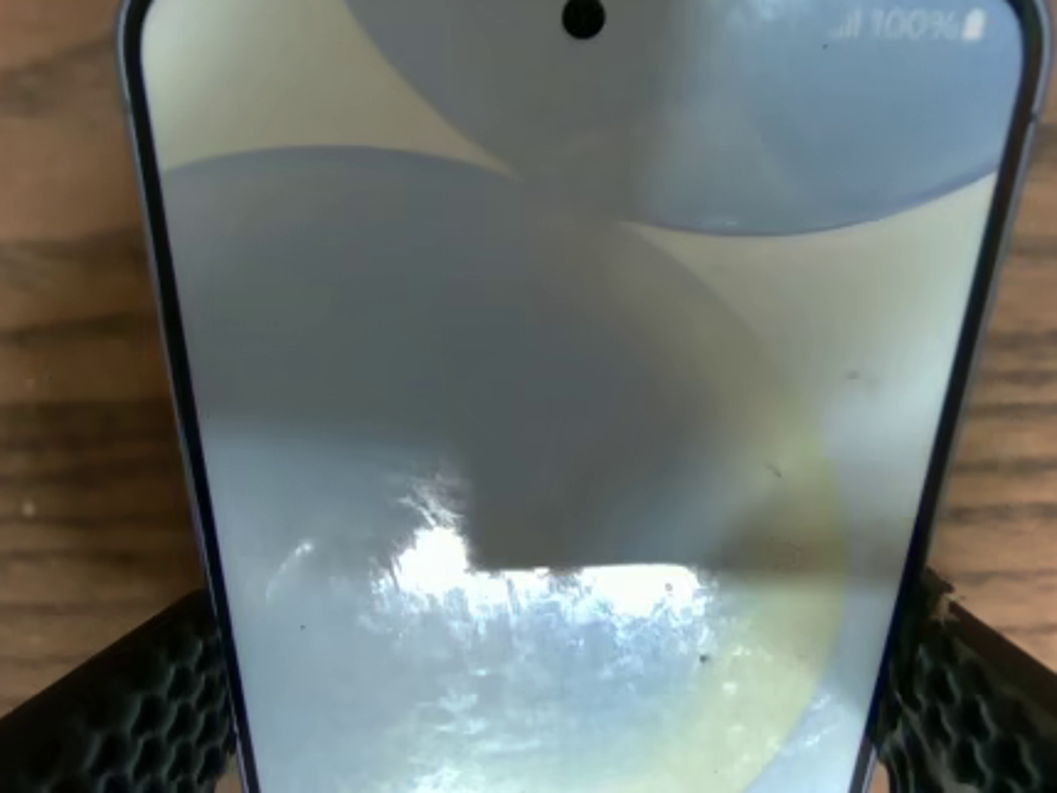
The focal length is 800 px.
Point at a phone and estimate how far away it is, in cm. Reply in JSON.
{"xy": [582, 188], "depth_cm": 6.8}
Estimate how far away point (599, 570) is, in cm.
8.3
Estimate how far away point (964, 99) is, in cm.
6.6
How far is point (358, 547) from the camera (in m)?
0.08
